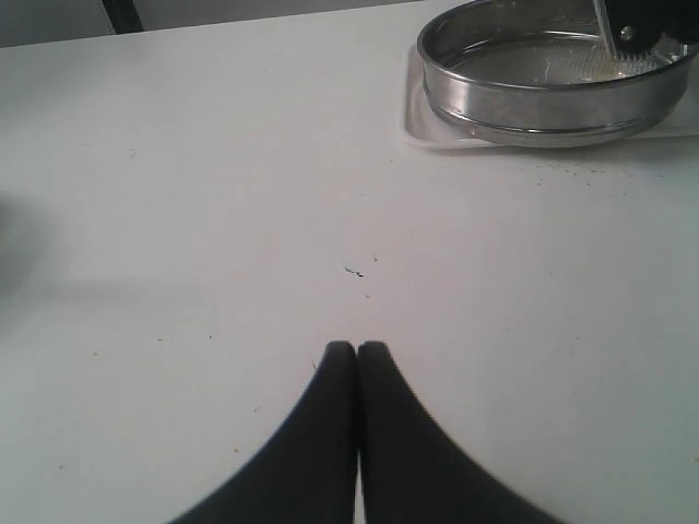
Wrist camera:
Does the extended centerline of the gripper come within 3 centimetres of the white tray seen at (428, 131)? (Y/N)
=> N
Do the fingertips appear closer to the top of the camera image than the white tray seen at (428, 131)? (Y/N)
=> N
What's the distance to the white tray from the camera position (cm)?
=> 43.1 centimetres
